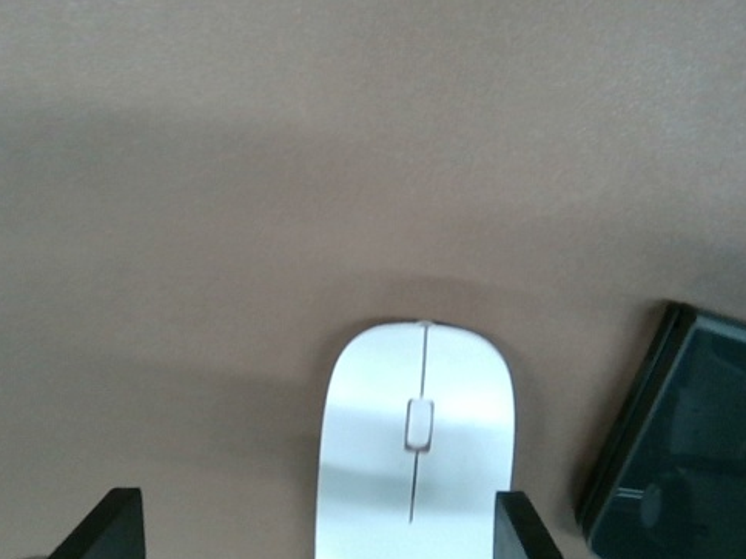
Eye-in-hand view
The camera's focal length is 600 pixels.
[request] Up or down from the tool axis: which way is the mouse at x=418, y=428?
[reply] up
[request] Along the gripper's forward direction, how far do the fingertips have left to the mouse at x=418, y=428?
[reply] about 0.6 centimeters
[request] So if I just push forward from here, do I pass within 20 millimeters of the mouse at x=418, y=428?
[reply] no
